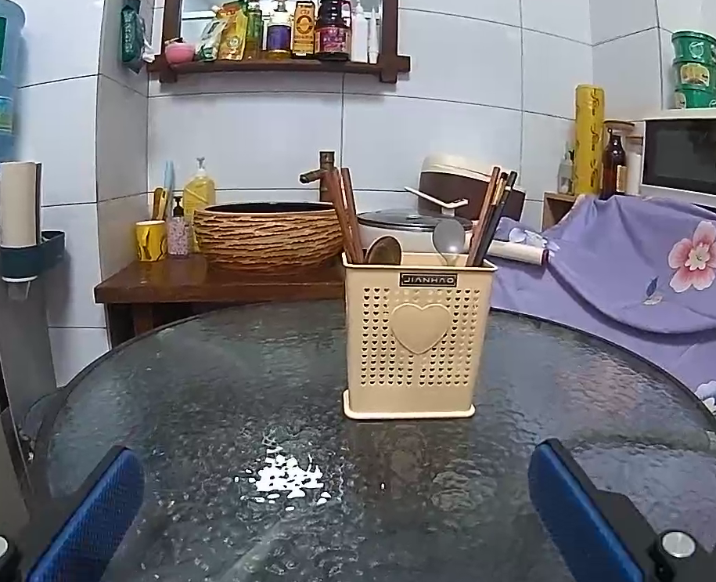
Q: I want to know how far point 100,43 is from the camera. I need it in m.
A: 0.882 m
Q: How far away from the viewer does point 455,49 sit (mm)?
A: 1390 mm
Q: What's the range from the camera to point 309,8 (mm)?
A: 1219 mm
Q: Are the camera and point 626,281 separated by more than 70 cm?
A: Yes
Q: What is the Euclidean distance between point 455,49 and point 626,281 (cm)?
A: 90.5 cm
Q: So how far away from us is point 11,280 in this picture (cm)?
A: 76.8 cm
